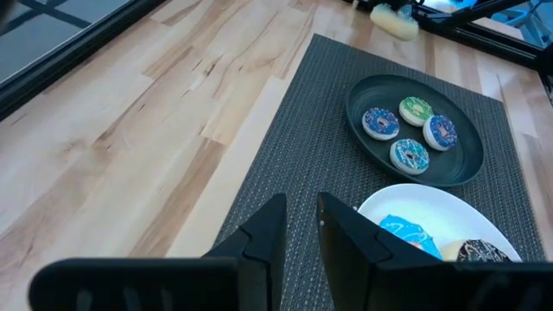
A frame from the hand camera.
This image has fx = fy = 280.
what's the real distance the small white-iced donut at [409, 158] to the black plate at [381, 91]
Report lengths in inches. 5.0 in.
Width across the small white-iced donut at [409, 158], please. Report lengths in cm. 4.8 cm.
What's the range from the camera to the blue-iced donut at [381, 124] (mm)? 368 mm.
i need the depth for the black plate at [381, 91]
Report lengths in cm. 42.2 cm.
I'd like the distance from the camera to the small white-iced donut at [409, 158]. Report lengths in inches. 13.7 in.
